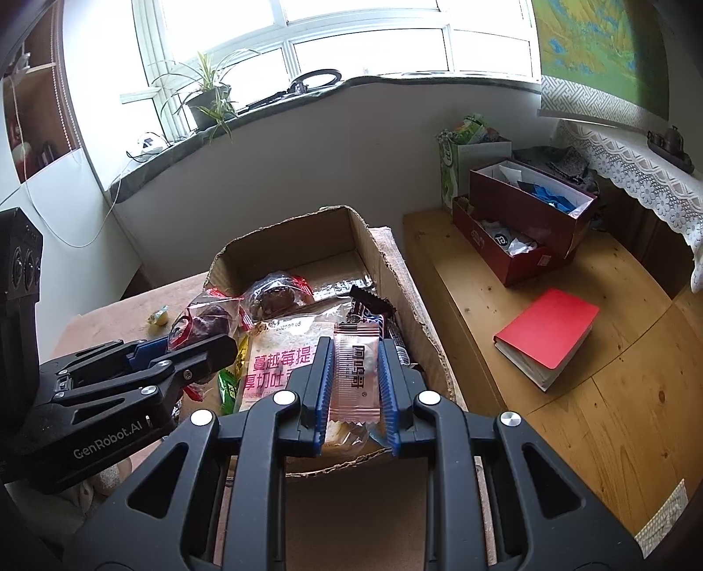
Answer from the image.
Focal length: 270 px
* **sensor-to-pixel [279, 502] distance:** 4 centimeters.
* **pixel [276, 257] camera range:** 32 centimeters.
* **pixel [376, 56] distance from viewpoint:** 109 centimeters.
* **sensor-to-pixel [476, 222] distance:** 62 centimeters.
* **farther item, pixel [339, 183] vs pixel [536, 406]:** Pixel [339, 183].
